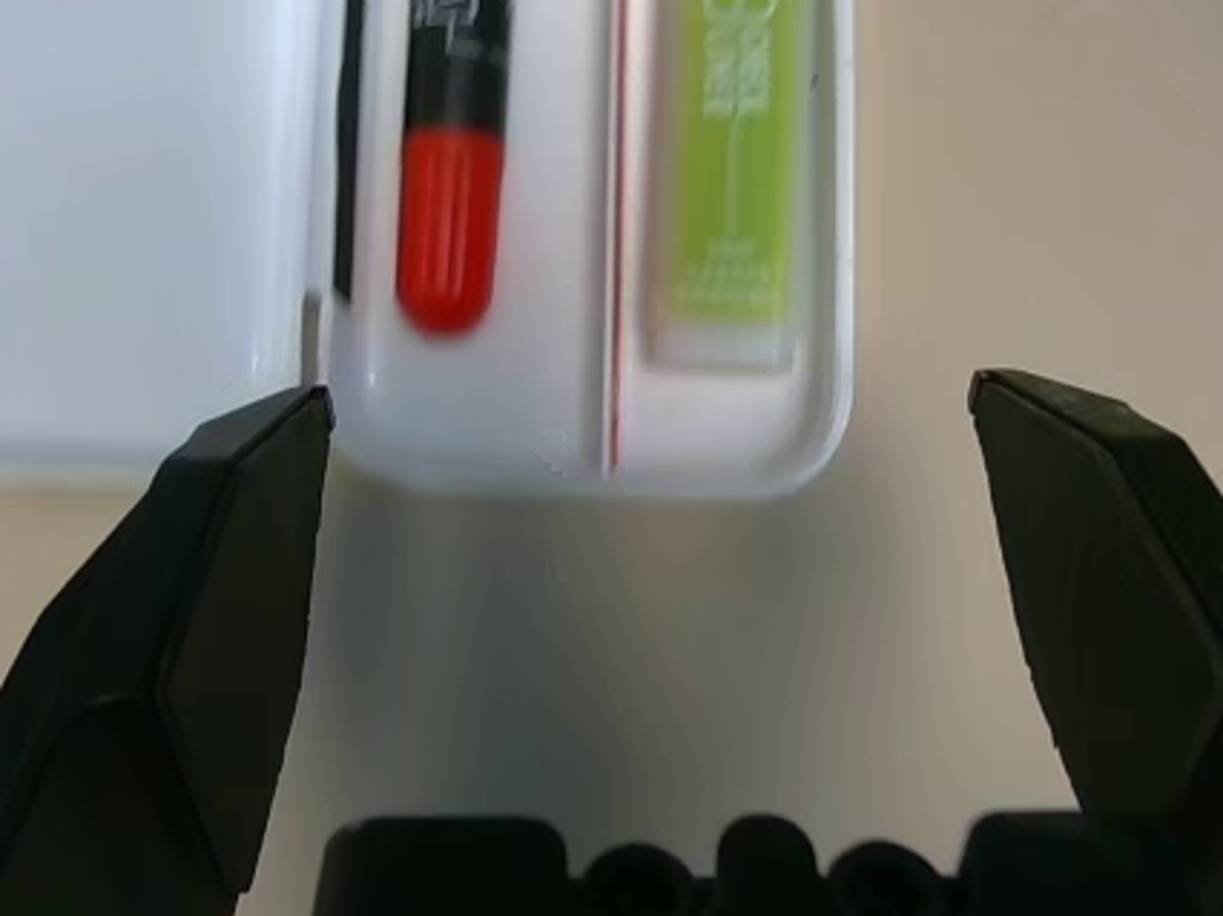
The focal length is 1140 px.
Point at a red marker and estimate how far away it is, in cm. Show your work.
Location: (446, 159)
Endpoints: (414, 6), (508, 11)
Apparent size = √((508 - 414)² + (11 - 6)²) = 94 px
Real size ≈ 1.6 cm
Depth = focal length · real size / apparent size = 1140 · 1.6 / 94 = 19.4 cm
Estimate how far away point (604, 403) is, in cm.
18.7
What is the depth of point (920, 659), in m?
0.18
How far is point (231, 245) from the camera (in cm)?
18.1
